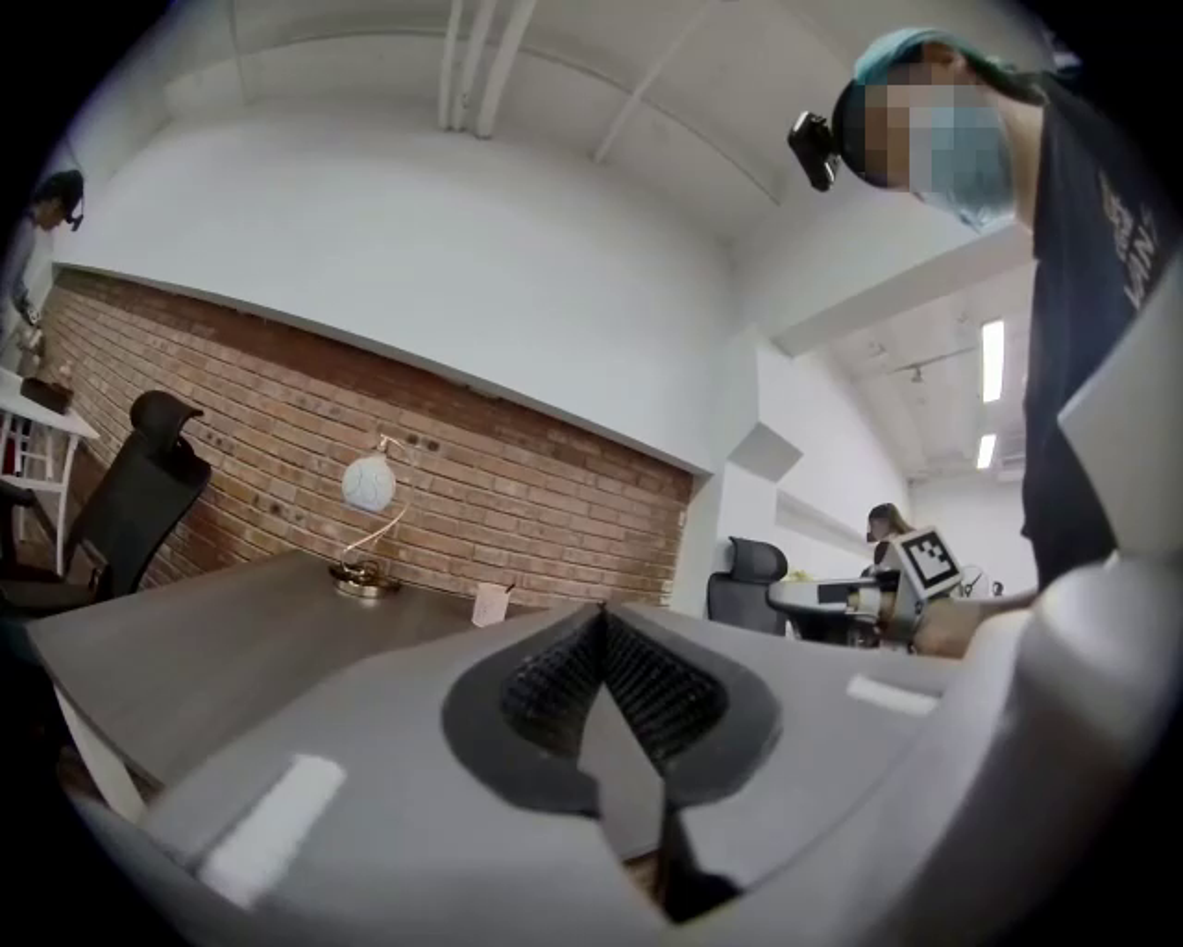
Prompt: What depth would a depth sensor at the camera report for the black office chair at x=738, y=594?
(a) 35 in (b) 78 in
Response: a

